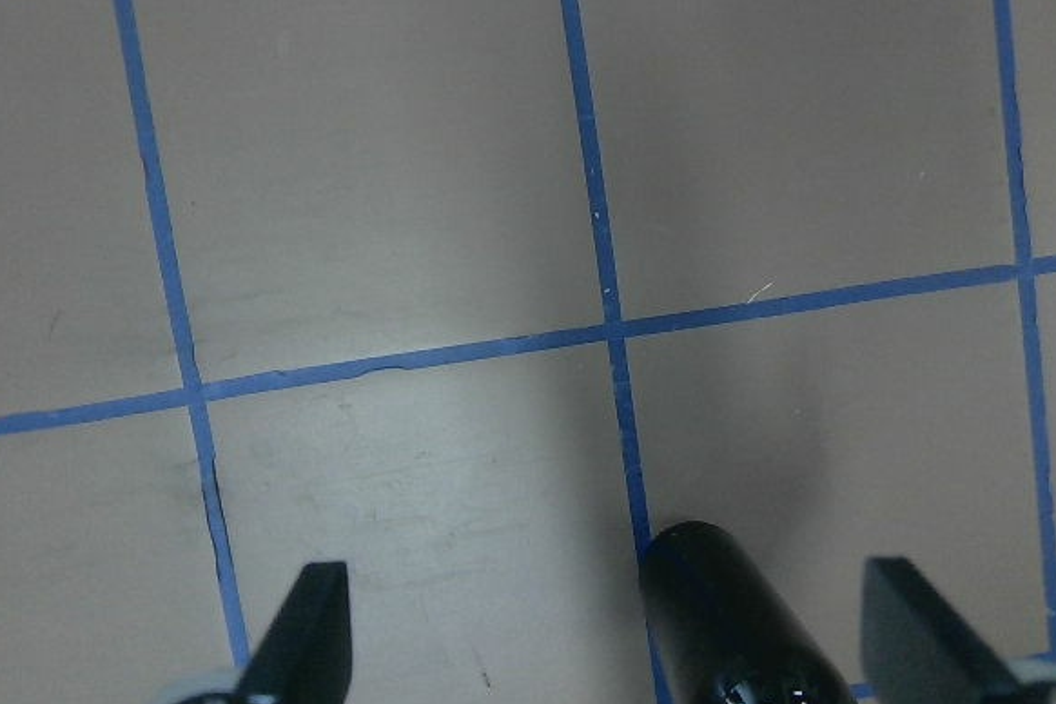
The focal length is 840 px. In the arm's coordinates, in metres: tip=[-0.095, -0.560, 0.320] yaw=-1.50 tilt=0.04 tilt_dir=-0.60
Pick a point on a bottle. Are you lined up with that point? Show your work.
Bottle: at (737, 650)
Spot straight below the gripper: (541, 338)
Offset right in the picture ≈ 0.077 m
Offset up in the picture ≈ -0.115 m
Picture right, in the arm's axes = (cos(yaw), sin(yaw)) = (cos(-1.50), sin(-1.50)) = (0.071, -0.997)
Picture up, in the arm's axes = (-sin(yaw), cos(yaw)) = (0.997, 0.071)
Move = offset right · picture right + offset up · picture up = 0.077 · (0.071, -0.997) + (-0.115) · (0.997, 0.071) = (-0.109, -0.085) m
New position = tip + move = (-0.095, -0.560) + (-0.109, -0.085) = (-0.204, -0.645) m
Length of the move = √((-0.109)² + (-0.085)²) = 0.138 m
Lined up (within 0.02 m)? 0.138 ≥ 0.02, so no
